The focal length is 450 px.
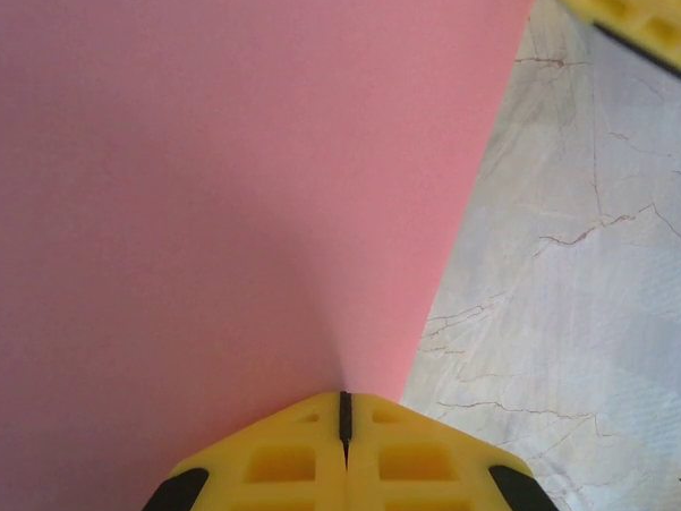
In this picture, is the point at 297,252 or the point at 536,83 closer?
the point at 297,252

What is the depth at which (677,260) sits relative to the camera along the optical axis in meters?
0.187

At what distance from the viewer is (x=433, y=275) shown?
10.0 cm

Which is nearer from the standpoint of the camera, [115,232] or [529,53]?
[115,232]

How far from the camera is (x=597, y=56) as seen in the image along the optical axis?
114 millimetres

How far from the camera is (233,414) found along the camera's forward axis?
0.082m

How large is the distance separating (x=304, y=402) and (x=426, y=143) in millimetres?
56

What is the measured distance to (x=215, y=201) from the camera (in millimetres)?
69

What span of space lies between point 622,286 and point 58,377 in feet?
0.572

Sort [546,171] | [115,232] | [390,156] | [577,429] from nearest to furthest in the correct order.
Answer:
[115,232] < [390,156] < [546,171] < [577,429]

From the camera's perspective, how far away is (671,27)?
8.3cm

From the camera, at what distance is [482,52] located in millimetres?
90

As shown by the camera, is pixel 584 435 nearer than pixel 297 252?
No

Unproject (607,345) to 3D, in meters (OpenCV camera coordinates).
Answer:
(0.102, 0.034, 0.169)

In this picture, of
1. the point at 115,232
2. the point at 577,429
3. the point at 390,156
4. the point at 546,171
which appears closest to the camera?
the point at 115,232

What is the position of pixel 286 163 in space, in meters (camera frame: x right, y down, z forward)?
(-0.009, -0.015, 0.073)

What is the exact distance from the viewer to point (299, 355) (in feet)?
0.283

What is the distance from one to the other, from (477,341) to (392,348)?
0.031 meters

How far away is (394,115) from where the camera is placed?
0.082 m

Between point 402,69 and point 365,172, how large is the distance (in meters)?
0.020

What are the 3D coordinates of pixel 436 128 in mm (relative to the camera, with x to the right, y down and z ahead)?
(19, -25, 89)

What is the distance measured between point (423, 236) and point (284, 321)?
3.5 cm

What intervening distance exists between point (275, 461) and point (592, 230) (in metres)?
0.118
